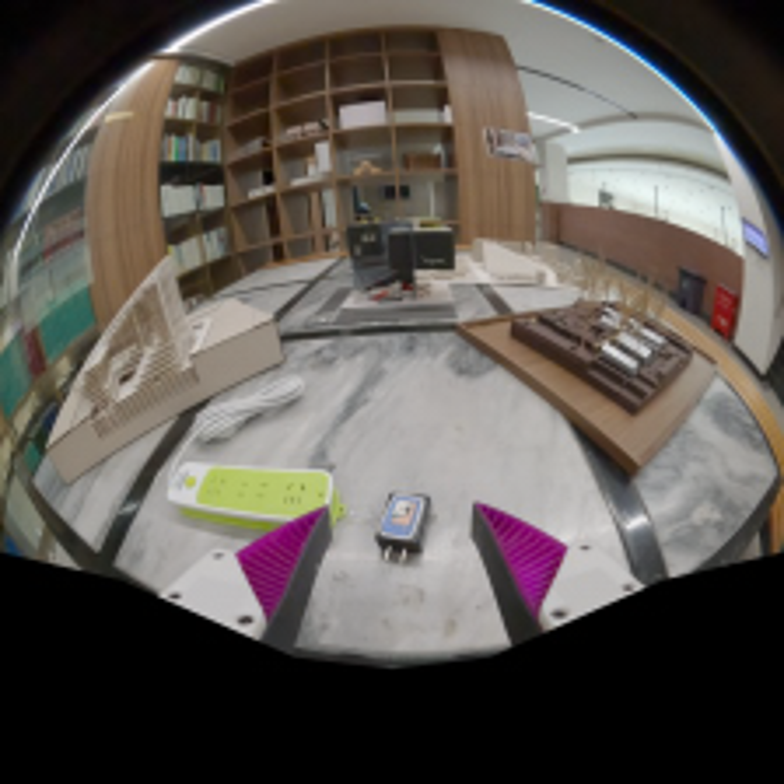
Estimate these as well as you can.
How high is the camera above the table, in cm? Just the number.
25

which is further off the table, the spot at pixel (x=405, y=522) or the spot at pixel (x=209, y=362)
spot at pixel (x=209, y=362)

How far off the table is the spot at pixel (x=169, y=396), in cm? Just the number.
4

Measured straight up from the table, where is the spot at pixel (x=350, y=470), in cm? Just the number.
0

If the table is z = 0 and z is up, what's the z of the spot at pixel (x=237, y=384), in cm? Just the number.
0

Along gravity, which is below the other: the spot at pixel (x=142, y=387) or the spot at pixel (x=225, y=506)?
spot at pixel (x=225, y=506)

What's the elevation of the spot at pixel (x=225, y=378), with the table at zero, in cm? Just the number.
2

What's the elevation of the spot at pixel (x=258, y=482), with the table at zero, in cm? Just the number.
3

